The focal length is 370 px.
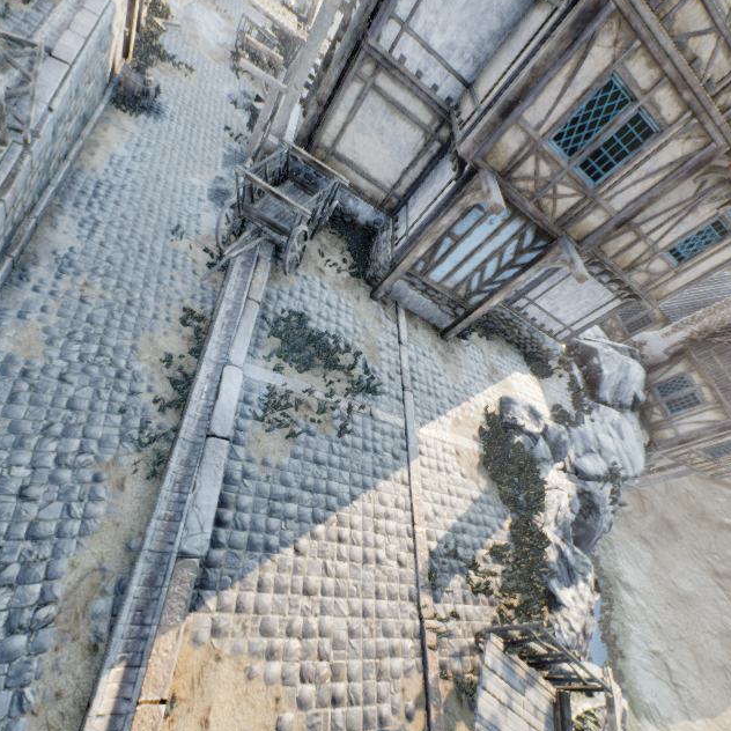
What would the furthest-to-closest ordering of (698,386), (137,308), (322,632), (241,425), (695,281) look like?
(698,386) → (695,281) → (137,308) → (241,425) → (322,632)

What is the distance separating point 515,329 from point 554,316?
1346mm

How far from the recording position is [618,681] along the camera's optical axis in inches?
842

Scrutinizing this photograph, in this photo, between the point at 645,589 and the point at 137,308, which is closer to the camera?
the point at 137,308

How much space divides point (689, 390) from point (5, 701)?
22244 mm

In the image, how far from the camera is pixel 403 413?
858 cm

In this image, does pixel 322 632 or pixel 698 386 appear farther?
pixel 698 386

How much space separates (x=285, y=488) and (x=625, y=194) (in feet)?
29.8

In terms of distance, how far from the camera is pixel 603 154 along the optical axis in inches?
289

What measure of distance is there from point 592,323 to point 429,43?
9934mm

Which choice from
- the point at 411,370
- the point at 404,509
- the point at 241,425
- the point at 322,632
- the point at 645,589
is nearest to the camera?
the point at 322,632

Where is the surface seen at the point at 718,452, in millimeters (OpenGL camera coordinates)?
(15928, -3935, -16804)

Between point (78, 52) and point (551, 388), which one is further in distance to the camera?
point (551, 388)

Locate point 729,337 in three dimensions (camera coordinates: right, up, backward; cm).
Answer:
(1672, 131, -1712)

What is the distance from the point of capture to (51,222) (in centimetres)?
815

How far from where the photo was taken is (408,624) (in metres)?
6.11

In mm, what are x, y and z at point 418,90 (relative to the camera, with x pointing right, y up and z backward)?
(1215, 6350, -8542)

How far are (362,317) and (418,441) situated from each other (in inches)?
134

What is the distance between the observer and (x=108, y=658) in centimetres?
393

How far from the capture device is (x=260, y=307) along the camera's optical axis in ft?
25.4

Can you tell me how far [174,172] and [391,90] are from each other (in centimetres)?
797

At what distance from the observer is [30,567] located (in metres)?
4.51

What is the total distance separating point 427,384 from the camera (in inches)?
380
